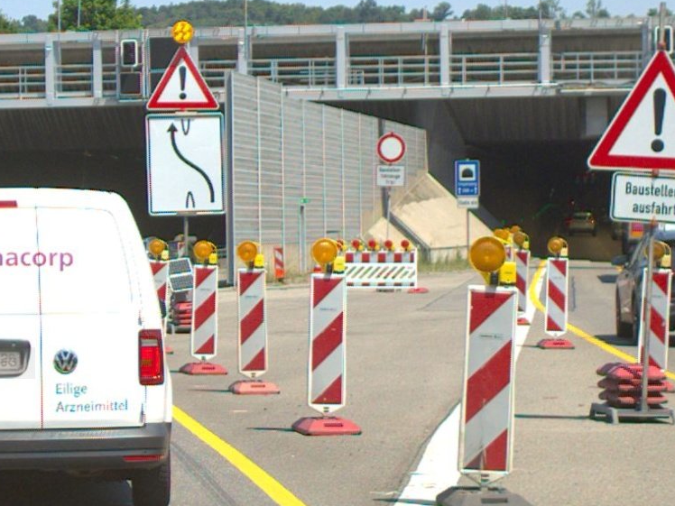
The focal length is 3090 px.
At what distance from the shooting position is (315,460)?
843 inches

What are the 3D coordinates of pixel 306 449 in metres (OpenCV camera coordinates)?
(-0.23, 1.43, 22.75)

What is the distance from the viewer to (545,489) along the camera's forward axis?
19.0 m

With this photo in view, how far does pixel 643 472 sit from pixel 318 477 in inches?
88.1

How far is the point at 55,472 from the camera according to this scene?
1627 cm

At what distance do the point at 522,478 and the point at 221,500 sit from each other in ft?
7.39

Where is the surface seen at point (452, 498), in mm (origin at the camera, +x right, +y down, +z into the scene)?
(679, 1444, 18361)

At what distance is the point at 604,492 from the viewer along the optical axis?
19022 mm

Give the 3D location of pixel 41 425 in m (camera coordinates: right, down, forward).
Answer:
(-1.57, 0.91, 16.33)

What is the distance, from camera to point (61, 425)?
16341 mm

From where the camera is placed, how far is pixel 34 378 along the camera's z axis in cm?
1635

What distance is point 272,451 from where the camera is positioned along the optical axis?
22.3 metres

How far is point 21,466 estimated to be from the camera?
1627cm

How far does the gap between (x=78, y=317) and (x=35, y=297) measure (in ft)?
0.84

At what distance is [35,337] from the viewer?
16.3 metres
